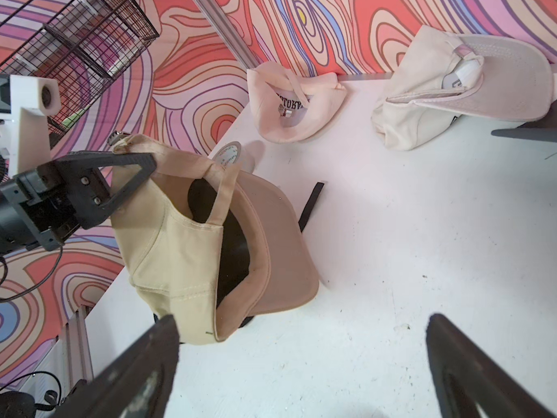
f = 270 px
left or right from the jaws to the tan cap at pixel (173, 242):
Left
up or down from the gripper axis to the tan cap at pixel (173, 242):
Down
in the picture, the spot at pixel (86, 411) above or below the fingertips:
Below
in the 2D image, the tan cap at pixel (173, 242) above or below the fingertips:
Above
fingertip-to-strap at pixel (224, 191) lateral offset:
8.1cm to the left
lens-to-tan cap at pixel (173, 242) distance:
26.9cm
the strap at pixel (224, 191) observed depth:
26.7cm
